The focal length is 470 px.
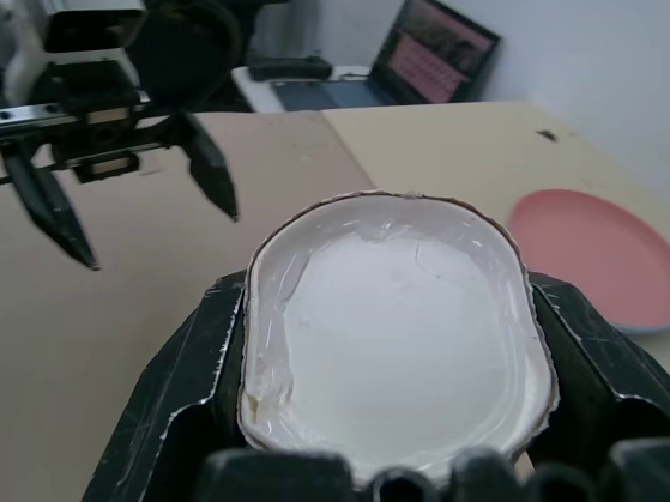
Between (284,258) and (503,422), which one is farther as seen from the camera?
(284,258)

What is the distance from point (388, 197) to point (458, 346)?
0.033m

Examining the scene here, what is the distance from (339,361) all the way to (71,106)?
0.727 ft

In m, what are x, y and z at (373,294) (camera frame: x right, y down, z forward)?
(0.007, 0.008, 0.084)

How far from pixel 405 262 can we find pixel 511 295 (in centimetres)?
2.0

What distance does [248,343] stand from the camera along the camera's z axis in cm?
7.5

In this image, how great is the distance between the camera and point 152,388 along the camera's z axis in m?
0.062

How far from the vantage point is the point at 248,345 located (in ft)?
0.244

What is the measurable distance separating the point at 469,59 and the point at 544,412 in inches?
36.26

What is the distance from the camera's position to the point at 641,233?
1.747ft

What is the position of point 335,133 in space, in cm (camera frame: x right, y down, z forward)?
(0.1, -16.1, 65.0)

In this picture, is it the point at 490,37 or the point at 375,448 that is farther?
the point at 490,37

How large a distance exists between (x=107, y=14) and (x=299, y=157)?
1.251 feet

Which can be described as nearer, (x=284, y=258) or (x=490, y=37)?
(x=284, y=258)

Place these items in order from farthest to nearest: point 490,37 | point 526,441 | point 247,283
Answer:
point 490,37, point 247,283, point 526,441

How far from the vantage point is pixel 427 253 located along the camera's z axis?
8.9 cm

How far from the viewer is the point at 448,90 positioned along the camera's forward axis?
2.990ft

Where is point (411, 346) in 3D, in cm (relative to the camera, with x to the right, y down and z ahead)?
(1.3, 1.6, 7.7)

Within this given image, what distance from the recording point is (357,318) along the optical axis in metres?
0.081

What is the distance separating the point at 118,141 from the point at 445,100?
0.776m

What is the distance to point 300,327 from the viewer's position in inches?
3.13

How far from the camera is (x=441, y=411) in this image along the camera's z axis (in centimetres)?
6.9

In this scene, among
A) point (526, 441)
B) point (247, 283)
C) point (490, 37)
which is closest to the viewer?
point (526, 441)
